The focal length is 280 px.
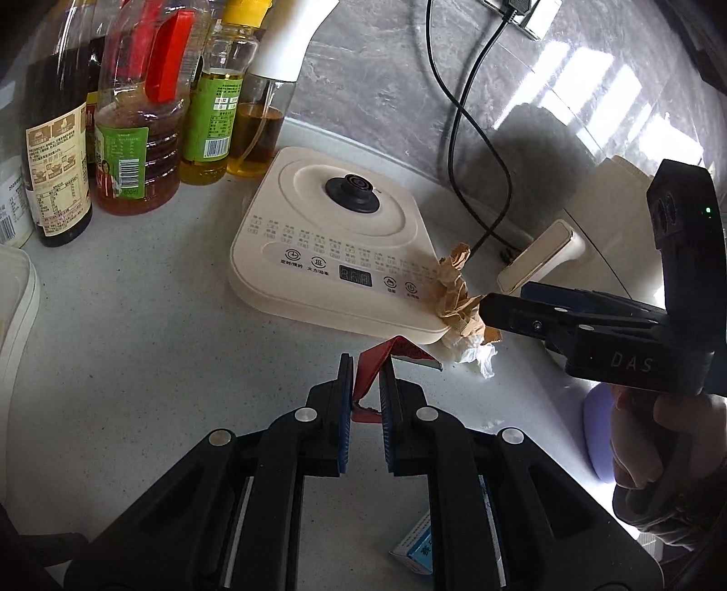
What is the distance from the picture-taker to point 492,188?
355 millimetres

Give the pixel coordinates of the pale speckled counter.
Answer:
(159, 364)

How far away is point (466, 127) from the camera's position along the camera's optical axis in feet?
0.954

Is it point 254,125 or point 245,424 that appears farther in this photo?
point 254,125

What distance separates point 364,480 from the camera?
0.423 ft

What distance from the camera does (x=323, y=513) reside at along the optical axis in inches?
4.27

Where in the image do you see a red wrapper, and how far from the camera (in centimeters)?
(386,353), 11.2 centimeters

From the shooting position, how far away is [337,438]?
71 mm

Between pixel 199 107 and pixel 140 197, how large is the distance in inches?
3.43

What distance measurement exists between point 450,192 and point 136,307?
366mm

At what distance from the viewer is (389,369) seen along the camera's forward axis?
0.103 m

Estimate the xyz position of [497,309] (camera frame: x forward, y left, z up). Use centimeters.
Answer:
(13.7, -7.2, -1.0)

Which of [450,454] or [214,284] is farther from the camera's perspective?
[214,284]

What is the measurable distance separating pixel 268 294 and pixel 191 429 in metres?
0.085

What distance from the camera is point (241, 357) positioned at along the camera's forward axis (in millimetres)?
146

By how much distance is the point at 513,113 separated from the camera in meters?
0.268

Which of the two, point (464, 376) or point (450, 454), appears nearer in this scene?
point (450, 454)

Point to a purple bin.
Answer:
[600,437]

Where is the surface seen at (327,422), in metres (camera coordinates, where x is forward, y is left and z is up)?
(0.077, 0.011, -0.039)

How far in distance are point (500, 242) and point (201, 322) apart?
42.5 centimetres
